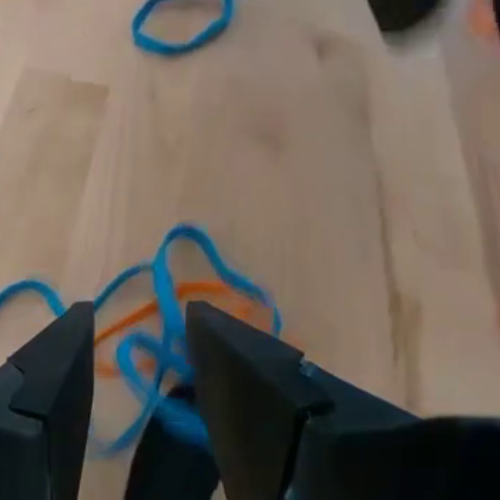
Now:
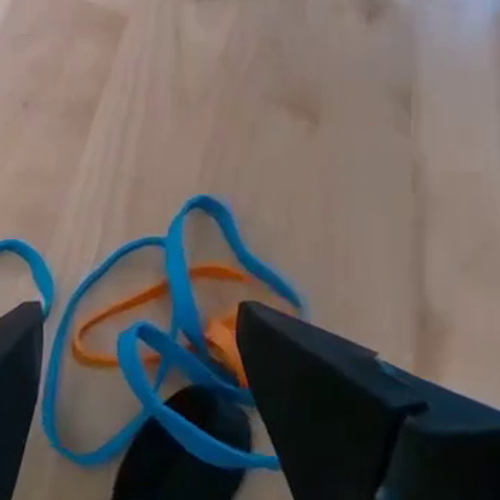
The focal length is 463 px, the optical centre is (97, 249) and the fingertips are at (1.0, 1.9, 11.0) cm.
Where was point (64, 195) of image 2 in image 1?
[69, 238]
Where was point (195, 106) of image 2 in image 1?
[173, 150]
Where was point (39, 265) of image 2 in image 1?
[53, 297]
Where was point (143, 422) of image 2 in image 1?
[150, 414]
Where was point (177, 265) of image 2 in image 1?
[164, 285]
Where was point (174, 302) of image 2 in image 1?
[164, 316]
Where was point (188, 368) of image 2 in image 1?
[180, 369]
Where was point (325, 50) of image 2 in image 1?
[284, 87]
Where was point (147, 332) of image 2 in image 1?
[142, 342]
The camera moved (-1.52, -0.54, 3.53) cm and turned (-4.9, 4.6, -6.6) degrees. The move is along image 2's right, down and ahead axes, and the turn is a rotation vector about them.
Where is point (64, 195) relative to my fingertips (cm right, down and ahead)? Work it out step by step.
In image 1: (69, 238)
Lens distortion: small
Corrected for the turn = (69, 238) rotated by (4.9, -4.6, 6.6) degrees = (35, 193)
Shift in x = 35 - 64 = -29 px
Pixels from centre = 35 - 97 = -62 px
Depth = (focal length · move right - pixels from centre · move ahead) / shift = (463 · (-1.52) - (-62) · 3.53) / (-29) = (-703.76 - (-218.86)) / (-29) = -484.9 / (-29) = 16.7 cm
Right of the camera = (x - centre x) · depth / focal length = (64 - 97) · 16.7 / 463 = -1.2 cm
Down from the camera = (y - centre y) · depth / focal length = (195 - 249) · 16.7 / 463 = -1.9 cm
From the fingertips = (right, down, depth) - fingertips = (-1.2, -1.9, 16.7) - (1.0, 1.9, 11.0) = (-2.2, -3.8, 5.7) cm
Between the fingers? no
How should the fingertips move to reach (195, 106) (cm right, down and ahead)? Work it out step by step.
In image 1: (173, 150)
Lens distortion: small
Corrected for the turn = (173, 150) rotated by (4.9, -4.6, 6.6) degrees = (150, 117)
Shift in x = 150 - 195 = -45 px
Pixels from centre = 150 - 97 = 53 px
Depth = (focal length · move right - pixels from centre · move ahead) / shift = (463 · (-1.52) - 53 · 3.53) / (-45) = (-703.76 - 187.09) / (-45) = -890.85 / (-45) = 19.8 cm
Right of the camera = (x - centre x) · depth / focal length = (195 - 97) · 19.8 / 463 = 4.2 cm
Down from the camera = (y - centre y) · depth / focal length = (106 - 249) · 19.8 / 463 = -6.1 cm
From the fingertips = (right, down, depth) - fingertips = (4.2, -6.1, 19.8) - (1.0, 1.9, 11.0) = (3.2, -8.0, 8.8) cm
Between the fingers? no
